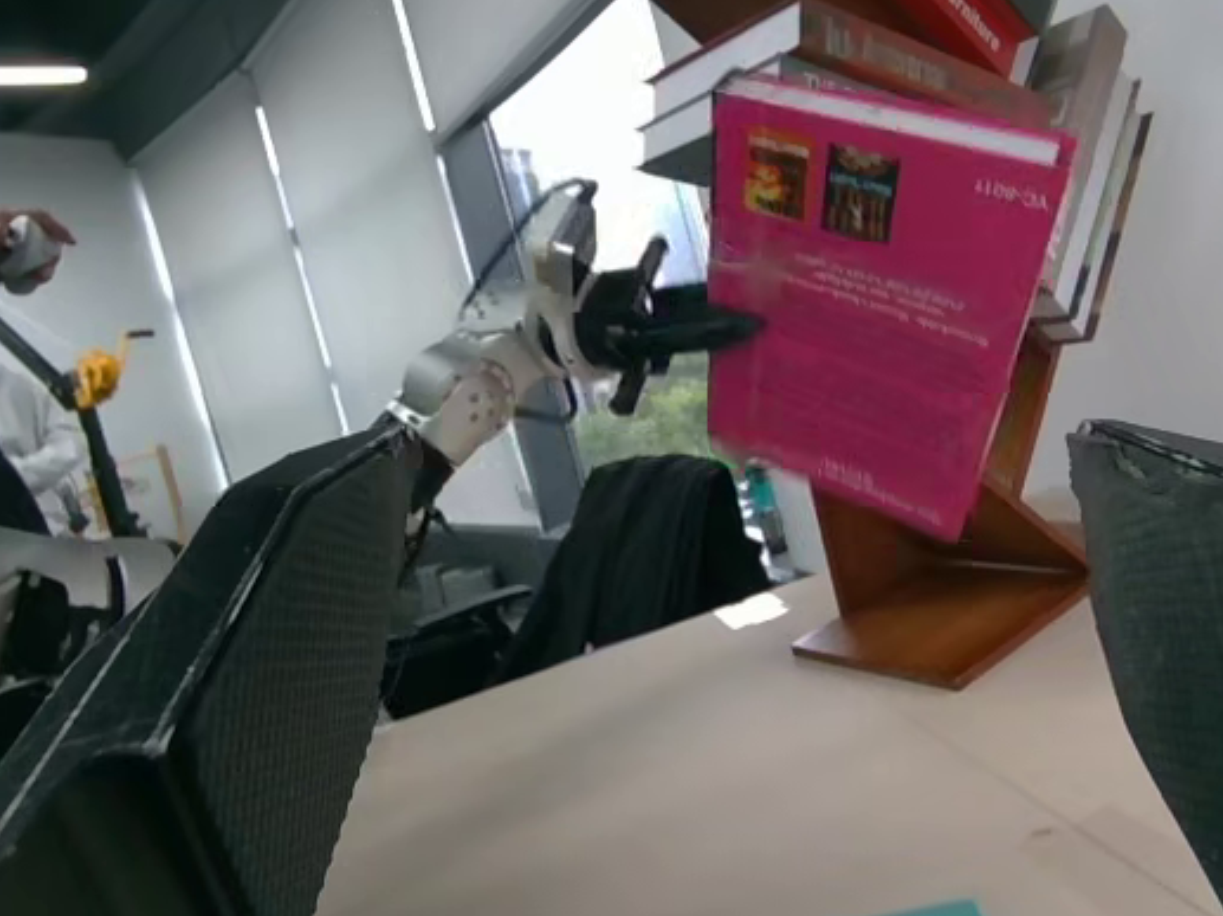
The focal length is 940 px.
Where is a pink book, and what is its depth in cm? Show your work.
Pixel: (883, 223)
Endpoints: (714, 271), (1020, 340)
Apparent span = sqrt((1020 - 714)^2 + (340 - 271)^2) = 314 px
True span: about 16.2 cm
Depth = focal length * true span / apparent span = 940 * 16.2 / 314 = 48.5 cm
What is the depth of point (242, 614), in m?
0.064
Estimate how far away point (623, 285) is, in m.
0.553
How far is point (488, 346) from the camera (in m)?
0.566
